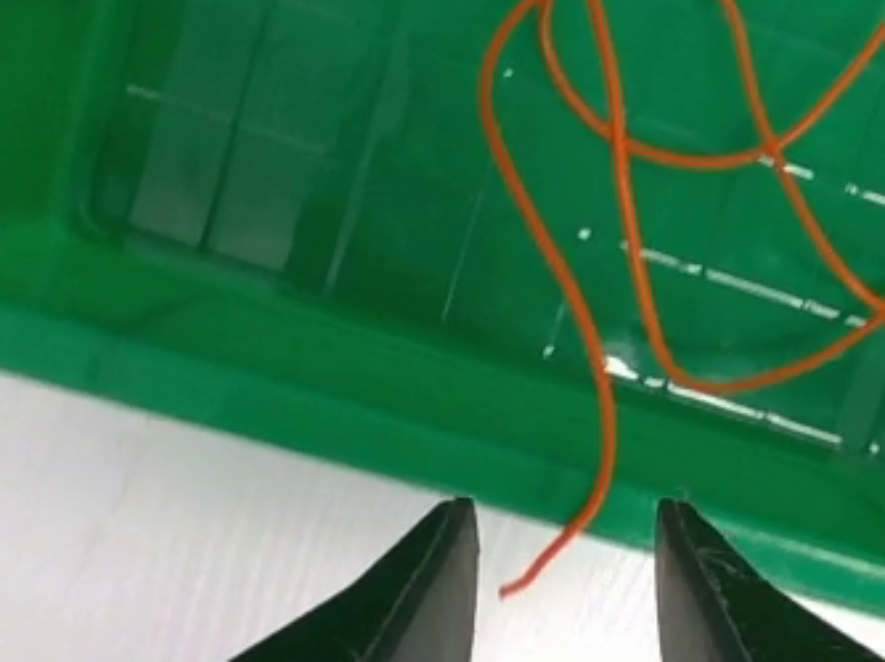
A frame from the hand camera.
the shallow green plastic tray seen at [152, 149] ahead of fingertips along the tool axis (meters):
0.10
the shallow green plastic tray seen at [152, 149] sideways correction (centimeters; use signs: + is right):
-9
